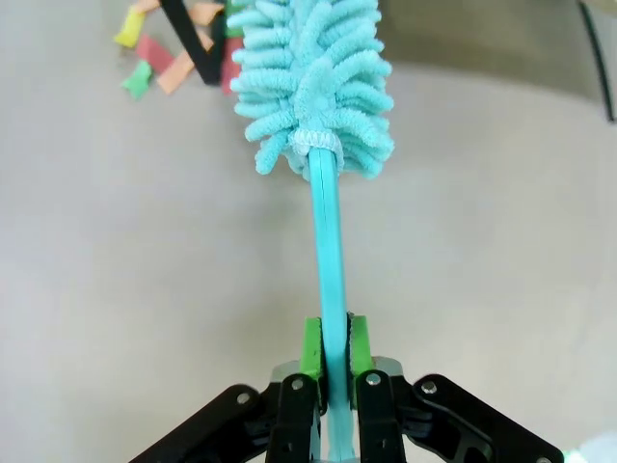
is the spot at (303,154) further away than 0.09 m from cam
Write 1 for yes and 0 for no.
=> 1
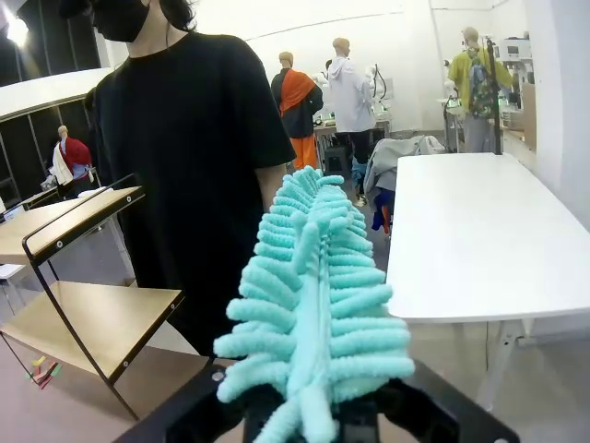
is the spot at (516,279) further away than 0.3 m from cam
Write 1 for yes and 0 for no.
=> 1
